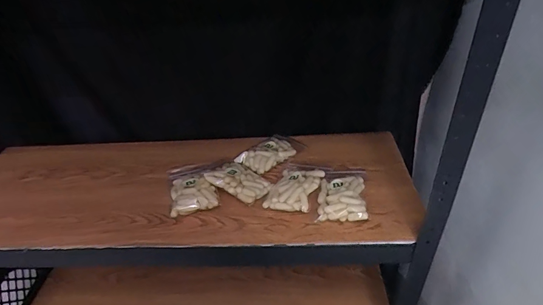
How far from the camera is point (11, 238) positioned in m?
0.590

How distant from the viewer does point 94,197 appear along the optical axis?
66.9 cm

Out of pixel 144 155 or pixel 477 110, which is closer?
pixel 477 110

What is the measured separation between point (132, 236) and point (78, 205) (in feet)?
0.498

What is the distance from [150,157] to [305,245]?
1.347 ft

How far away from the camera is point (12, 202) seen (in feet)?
2.217

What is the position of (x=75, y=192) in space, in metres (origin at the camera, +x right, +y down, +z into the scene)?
(-0.380, 0.078, 0.674)

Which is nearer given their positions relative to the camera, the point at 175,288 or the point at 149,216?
the point at 149,216

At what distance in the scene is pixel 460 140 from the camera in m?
0.424

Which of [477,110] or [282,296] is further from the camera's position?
[282,296]

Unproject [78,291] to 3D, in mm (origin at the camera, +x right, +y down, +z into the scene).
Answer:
(-518, 373, 929)

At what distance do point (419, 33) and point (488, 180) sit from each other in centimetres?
32.2

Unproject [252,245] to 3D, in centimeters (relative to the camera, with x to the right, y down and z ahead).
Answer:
(-3.1, 14.9, 55.4)

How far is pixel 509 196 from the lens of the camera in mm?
553

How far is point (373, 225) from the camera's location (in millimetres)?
562

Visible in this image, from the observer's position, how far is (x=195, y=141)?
2.637ft

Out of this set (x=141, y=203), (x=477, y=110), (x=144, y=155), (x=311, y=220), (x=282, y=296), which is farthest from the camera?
(x=282, y=296)

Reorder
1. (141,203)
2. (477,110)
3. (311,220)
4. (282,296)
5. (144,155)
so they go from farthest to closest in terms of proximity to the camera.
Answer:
(282,296) → (144,155) → (141,203) → (311,220) → (477,110)

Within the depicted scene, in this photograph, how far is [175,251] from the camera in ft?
1.871

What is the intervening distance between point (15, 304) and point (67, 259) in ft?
1.506

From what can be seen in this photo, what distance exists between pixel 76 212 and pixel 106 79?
255mm

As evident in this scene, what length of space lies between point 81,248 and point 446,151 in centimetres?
57.3

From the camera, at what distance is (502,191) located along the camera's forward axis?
56.3cm
